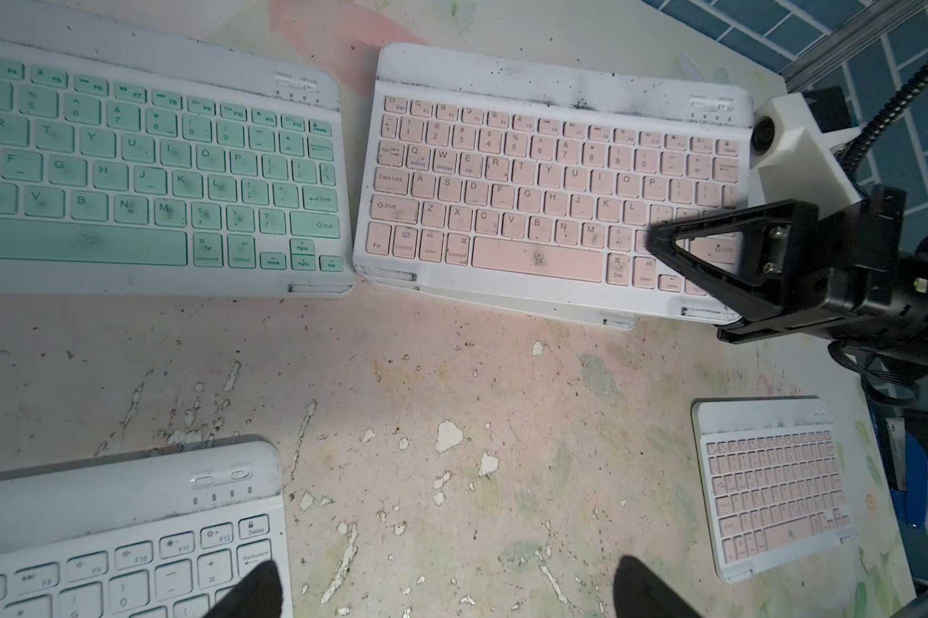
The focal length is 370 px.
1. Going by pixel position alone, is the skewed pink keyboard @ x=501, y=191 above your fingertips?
yes
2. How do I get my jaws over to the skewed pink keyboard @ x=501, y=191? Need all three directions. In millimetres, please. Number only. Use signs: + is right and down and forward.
[32, -62, 188]
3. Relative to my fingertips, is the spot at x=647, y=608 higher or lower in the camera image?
lower
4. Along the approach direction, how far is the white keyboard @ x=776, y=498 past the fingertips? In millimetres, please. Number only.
202
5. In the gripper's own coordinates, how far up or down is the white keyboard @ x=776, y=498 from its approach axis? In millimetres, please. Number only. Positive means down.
209
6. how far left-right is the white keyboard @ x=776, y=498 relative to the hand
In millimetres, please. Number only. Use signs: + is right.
326
